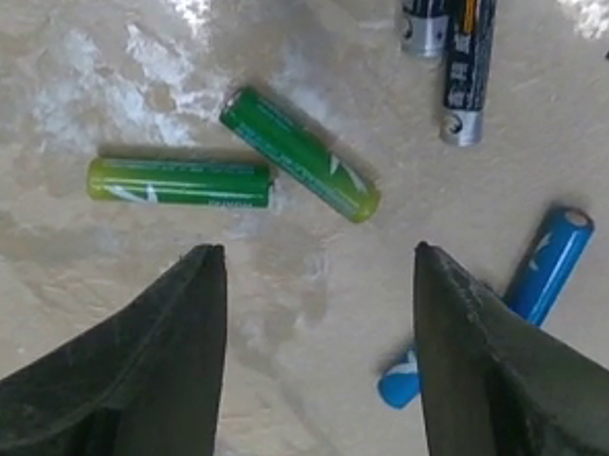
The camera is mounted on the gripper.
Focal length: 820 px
sensor-to-point at [25, 374] distance:
88 millimetres
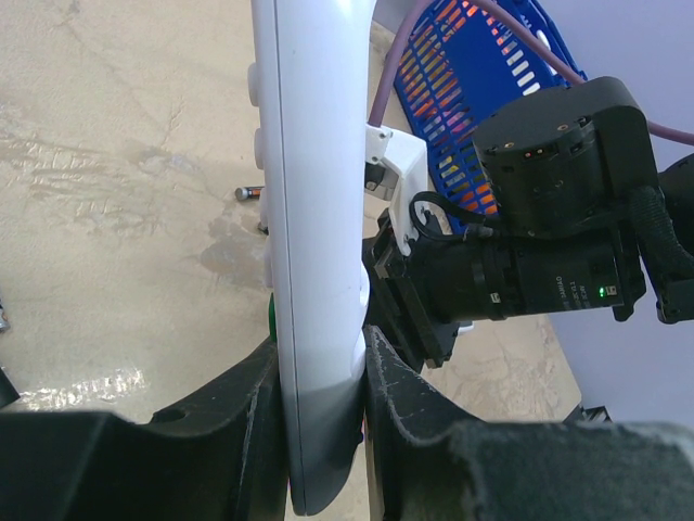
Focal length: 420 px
sensor-to-point at [129, 353] distance:
236 millimetres
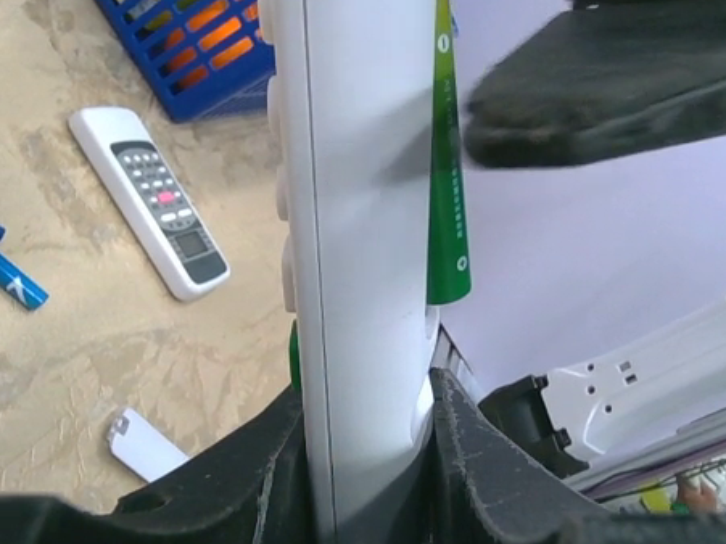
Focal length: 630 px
sensor-to-point at [541, 276] distance:
753 millimetres
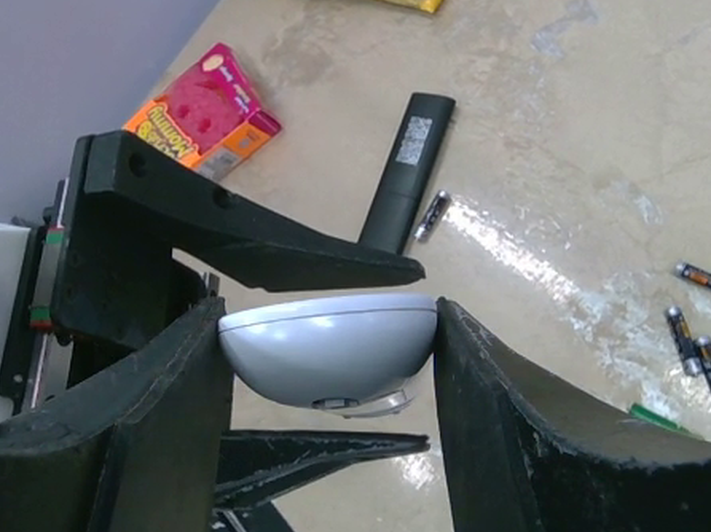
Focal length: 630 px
sensor-to-point at [643, 112] distance:
452 millimetres
